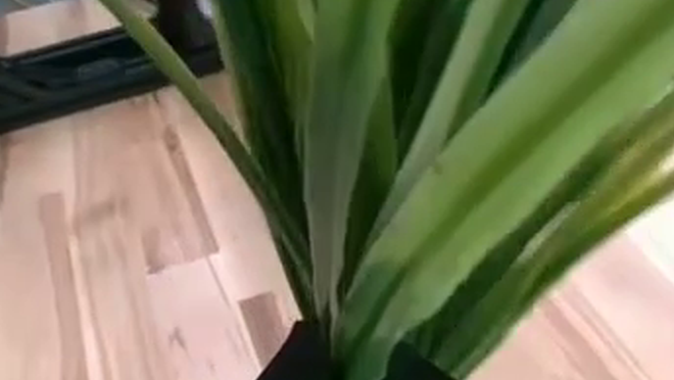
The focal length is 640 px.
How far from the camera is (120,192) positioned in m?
0.419

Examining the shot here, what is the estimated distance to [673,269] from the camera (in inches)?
14.11

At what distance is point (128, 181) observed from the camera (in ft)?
1.400

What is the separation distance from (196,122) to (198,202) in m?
0.084

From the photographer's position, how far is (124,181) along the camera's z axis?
1.401ft

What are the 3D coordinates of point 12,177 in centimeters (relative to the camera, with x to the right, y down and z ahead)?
(-22.9, -0.9, 43.4)

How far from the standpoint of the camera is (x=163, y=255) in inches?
14.90

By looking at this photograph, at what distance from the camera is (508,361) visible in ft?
1.053

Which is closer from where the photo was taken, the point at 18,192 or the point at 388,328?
the point at 388,328

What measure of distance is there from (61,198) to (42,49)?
15.6 centimetres

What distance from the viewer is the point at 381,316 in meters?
0.091

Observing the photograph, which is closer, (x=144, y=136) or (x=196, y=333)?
(x=196, y=333)

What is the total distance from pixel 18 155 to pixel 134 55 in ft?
0.386

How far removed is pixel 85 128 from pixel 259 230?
176 mm

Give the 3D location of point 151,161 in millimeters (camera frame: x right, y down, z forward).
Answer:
(-130, -20, 441)

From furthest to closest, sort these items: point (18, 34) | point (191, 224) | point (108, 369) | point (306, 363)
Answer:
point (18, 34) > point (191, 224) > point (108, 369) > point (306, 363)

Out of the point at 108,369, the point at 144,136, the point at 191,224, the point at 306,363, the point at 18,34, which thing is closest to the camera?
the point at 306,363

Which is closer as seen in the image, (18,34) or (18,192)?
(18,192)

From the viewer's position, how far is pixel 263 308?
0.349 m

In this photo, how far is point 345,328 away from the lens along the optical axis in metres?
0.095

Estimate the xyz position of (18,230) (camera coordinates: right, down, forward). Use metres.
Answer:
(-0.207, 0.026, 0.397)

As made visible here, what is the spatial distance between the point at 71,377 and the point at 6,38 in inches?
14.76

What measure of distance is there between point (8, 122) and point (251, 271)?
9.48 inches
